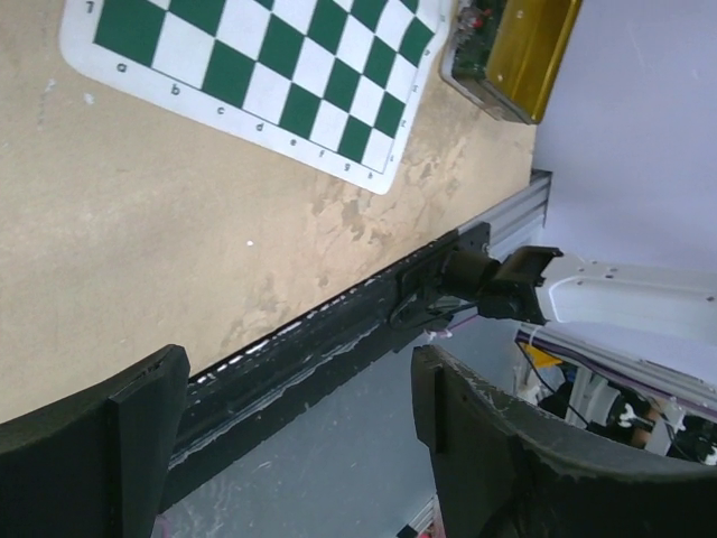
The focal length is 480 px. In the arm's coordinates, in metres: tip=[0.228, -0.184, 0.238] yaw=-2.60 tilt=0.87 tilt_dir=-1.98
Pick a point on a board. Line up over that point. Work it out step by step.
Board: pixel (298, 73)
Going straight down, the gripper lands at: (63, 216)
Error right in the image ≈ 0.192 m
Error up in the image ≈ 0.088 m
Image right, in the arm's axes = (cos(yaw), sin(yaw)) = (cos(-2.60), sin(-2.60)) = (-0.857, -0.516)
Image up, in the arm's axes = (-sin(yaw), cos(yaw)) = (0.516, -0.857)
Move = error right × image right + error up × image up = 0.192 × (-0.857, -0.516) + 0.088 × (0.516, -0.857) = (-0.119, -0.174) m
New position = tip + move = (0.228, -0.184) + (-0.119, -0.174) = (0.109, -0.358) m
Distance to move = √((-0.119)² + (-0.174)²) = 0.211 m
Lined up to begin with (within 0.02 m)? 0.211 ≥ 0.02, so no
